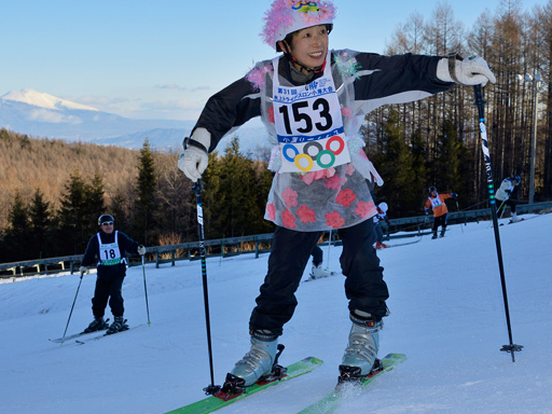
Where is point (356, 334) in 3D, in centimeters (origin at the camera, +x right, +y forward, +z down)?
(45, 335, 72)

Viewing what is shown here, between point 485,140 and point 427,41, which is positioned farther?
point 427,41

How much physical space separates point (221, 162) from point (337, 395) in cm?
4182

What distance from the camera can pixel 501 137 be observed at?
45319 mm

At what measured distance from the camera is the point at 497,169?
4429 centimetres

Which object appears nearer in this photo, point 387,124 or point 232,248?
point 232,248

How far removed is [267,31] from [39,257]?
46628mm

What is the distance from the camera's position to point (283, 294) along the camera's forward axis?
3.41m

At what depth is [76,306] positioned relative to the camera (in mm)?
17338

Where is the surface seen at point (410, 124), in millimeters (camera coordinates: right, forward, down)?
(10249, 46138, -6315)

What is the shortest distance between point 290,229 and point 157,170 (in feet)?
149

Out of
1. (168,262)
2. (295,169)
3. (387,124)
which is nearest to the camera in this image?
(295,169)

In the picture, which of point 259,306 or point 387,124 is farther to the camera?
point 387,124

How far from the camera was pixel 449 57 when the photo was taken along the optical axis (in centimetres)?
329

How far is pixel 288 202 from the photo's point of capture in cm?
342

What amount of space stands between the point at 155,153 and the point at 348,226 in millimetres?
53952

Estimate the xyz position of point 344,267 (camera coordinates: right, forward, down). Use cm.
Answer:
(39, 345, 35)

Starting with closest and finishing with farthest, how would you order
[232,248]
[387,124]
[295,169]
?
[295,169] → [232,248] → [387,124]

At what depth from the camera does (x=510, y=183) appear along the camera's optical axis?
1437 centimetres

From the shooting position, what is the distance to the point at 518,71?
42064 mm

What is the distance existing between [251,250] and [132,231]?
22061 mm

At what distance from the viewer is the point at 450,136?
41297 mm

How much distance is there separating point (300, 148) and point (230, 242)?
23.3 meters
